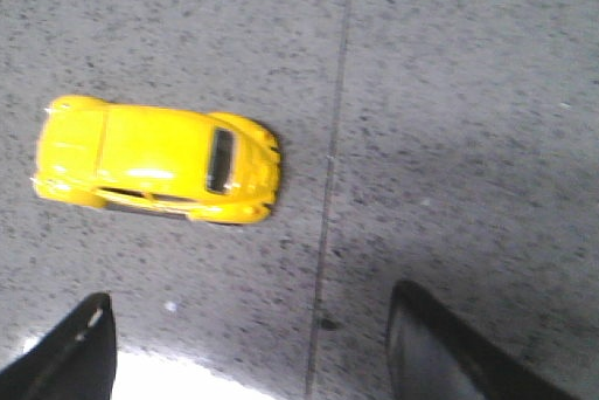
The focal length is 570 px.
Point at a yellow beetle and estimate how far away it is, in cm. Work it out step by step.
Position in the image: (199, 166)
Opposite edges: (39, 145), (278, 174)
Apparent span = √((278 - 39)² + (174 - 145)²) = 241 px
True span ≈ 10.3 cm
Depth = focal length × true span / apparent span = 570 × 10.3 / 241 = 24.4 cm
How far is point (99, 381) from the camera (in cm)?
10.0
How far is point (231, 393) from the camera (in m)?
0.24
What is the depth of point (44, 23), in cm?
28.5
